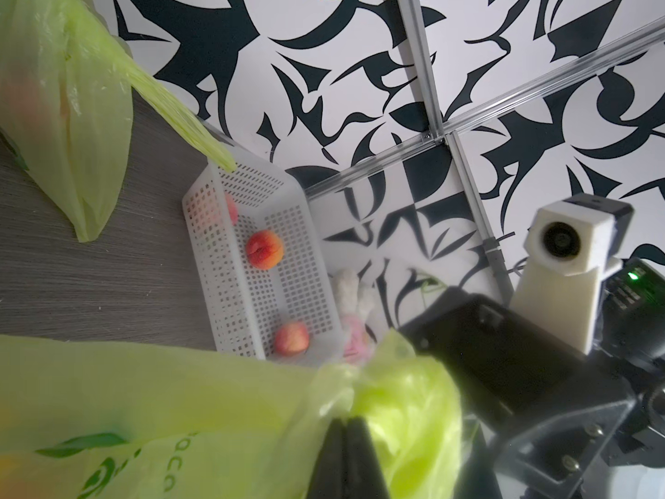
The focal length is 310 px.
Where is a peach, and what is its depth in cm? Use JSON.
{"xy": [263, 245], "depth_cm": 55.5}
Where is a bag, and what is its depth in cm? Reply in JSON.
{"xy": [34, 58], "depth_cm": 21.4}
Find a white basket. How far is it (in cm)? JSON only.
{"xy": [263, 194], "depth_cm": 59.8}
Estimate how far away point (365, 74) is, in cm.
63.2
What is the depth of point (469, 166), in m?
0.821
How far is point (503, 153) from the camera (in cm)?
80.6
